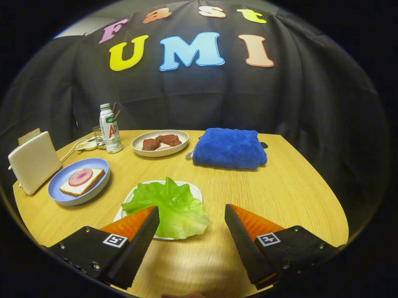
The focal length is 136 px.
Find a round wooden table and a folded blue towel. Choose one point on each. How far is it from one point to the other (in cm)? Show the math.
Round wooden table: pixel (286, 194), depth: about 21.4 cm
Folded blue towel: pixel (230, 148), depth: about 32.8 cm
Gap across the image: about 14.8 cm
Depth gap = 32.8 - 21.4 = 11.4 cm
Straight-line distance = sqrt(gap across the image^2 + depth gap^2) = sqrt(14.8^2 + 11.4^2) = 18.7 cm
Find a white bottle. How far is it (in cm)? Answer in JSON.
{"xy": [110, 132], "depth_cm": 42.0}
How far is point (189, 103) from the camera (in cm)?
68.0
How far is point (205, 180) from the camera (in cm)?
29.6
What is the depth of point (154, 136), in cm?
56.3
